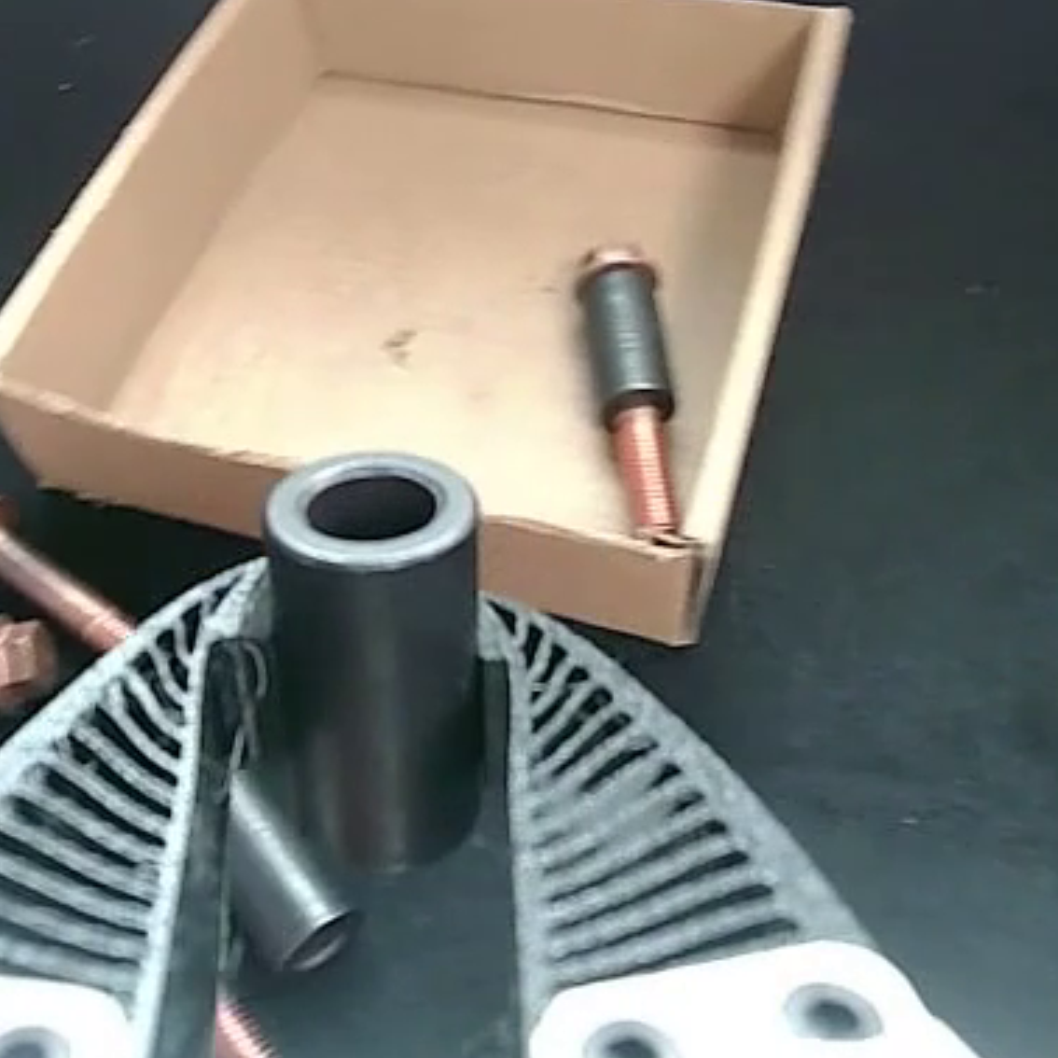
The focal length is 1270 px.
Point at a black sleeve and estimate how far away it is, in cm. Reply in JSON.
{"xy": [368, 701], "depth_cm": 11.4}
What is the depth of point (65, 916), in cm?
8.8
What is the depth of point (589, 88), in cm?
33.1
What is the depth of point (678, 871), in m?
0.090
